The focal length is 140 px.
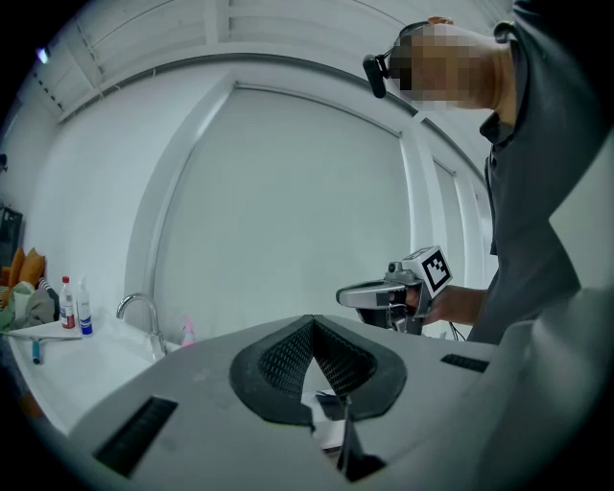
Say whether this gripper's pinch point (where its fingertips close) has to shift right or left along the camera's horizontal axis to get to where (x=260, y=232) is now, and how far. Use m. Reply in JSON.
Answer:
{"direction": "left", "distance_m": 0.242}

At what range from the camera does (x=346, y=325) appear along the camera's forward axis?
93 mm

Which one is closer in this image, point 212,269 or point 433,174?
point 212,269

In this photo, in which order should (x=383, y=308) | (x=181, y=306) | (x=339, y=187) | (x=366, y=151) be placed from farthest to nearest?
(x=366, y=151)
(x=339, y=187)
(x=181, y=306)
(x=383, y=308)

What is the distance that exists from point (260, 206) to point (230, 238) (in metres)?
0.215

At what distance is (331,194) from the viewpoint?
0.798 meters

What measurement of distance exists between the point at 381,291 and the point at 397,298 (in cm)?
3.3

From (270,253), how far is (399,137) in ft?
5.049

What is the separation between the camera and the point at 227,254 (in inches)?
25.00

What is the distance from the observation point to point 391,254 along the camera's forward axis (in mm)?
847

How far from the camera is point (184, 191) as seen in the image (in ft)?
2.013

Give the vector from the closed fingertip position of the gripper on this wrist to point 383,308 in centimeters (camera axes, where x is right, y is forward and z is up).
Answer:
(10.6, 8.8, -4.3)

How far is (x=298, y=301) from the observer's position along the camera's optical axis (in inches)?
26.86

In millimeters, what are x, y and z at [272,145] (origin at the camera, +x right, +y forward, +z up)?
(-215, 757, 605)

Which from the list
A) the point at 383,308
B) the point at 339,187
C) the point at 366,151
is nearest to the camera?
the point at 383,308

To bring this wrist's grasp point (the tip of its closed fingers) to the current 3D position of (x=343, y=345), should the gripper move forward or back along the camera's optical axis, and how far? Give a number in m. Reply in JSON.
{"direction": "back", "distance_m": 0.036}

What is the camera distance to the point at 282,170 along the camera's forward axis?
749 millimetres

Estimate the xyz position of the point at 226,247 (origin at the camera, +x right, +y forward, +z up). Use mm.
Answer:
(-390, 638, -11)

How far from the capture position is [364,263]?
79.1 centimetres

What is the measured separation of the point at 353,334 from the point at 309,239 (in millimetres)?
662

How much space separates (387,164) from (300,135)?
26.65 inches

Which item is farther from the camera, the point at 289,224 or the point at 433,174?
the point at 433,174

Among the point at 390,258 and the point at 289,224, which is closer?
the point at 289,224

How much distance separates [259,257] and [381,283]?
56.3 cm

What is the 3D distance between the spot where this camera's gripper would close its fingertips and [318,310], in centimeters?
65.0

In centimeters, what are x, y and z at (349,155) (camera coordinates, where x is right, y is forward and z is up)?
(27.8, 87.3, 61.2)

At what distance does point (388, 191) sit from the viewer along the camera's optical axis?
90.9 centimetres
